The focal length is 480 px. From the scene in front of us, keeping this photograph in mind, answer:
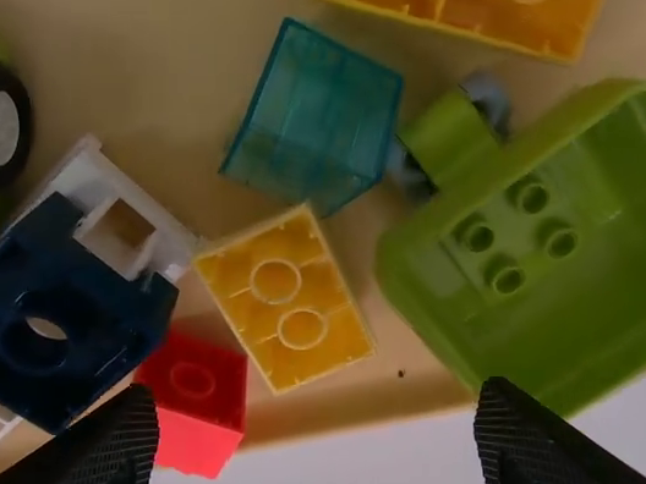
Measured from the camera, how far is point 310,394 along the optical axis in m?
0.164

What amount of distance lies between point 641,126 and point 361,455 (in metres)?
0.144

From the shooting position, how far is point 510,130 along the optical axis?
134 millimetres

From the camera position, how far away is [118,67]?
0.118 metres

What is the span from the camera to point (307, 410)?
0.164m

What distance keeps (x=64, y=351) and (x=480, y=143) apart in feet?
0.336

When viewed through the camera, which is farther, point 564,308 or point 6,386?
point 564,308

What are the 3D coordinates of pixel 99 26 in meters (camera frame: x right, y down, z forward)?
(-0.054, -0.052, 0.114)

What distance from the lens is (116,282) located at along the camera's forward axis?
0.092 m

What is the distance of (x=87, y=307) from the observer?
9.0 cm

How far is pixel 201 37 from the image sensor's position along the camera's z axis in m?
0.117

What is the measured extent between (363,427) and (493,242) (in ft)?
0.270

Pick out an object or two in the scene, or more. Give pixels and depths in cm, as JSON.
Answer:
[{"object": "small yellow block", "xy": [286, 300], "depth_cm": 12.3}]

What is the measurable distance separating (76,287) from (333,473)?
13.5cm

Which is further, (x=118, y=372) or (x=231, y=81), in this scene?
(x=231, y=81)

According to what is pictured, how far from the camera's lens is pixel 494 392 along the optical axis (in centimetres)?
8.7

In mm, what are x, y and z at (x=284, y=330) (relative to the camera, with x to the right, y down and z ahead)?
(-10, 24, 128)

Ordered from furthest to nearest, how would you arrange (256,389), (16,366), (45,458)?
(256,389), (16,366), (45,458)
